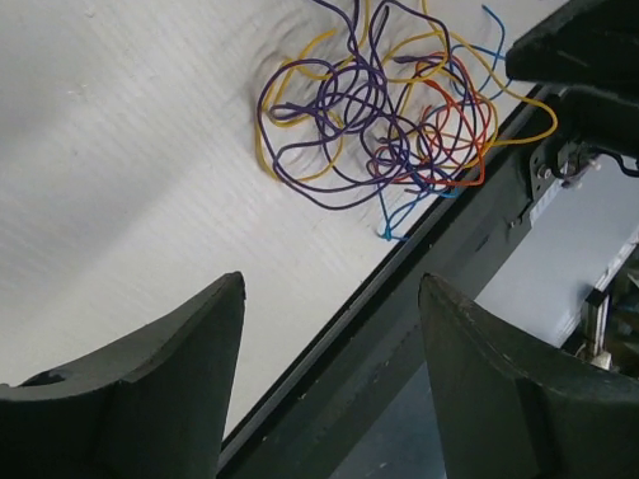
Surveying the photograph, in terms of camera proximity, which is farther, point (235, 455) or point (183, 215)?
point (235, 455)

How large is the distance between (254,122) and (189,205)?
0.157ft

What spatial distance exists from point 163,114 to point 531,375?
0.563 feet

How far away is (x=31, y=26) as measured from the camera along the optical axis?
0.517ft

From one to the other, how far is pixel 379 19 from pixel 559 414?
23.2cm

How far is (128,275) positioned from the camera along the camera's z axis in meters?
0.227

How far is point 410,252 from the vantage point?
0.391m

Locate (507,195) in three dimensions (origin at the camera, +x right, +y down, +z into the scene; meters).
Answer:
(0.166, -0.039, 0.441)

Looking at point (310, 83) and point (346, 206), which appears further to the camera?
point (346, 206)

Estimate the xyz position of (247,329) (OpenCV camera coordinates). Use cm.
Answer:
(-4.3, 5.3, 30.0)

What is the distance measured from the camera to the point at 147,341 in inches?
3.77

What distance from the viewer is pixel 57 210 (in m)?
0.192

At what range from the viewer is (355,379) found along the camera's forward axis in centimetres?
41.5

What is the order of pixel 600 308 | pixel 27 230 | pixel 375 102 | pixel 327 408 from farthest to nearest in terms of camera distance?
1. pixel 600 308
2. pixel 327 408
3. pixel 375 102
4. pixel 27 230

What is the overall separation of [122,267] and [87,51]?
0.092m

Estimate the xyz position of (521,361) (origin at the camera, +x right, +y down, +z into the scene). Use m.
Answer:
(0.033, 0.020, 0.083)

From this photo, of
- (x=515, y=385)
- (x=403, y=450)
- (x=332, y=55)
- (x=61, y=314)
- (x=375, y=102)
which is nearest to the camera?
(x=515, y=385)

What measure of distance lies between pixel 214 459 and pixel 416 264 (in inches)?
11.72

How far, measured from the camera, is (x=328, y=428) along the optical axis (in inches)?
16.80

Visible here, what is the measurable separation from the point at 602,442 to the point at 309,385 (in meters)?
0.341

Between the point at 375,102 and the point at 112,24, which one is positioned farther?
the point at 375,102

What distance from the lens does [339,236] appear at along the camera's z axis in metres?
0.315

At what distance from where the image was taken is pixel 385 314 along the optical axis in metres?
0.400
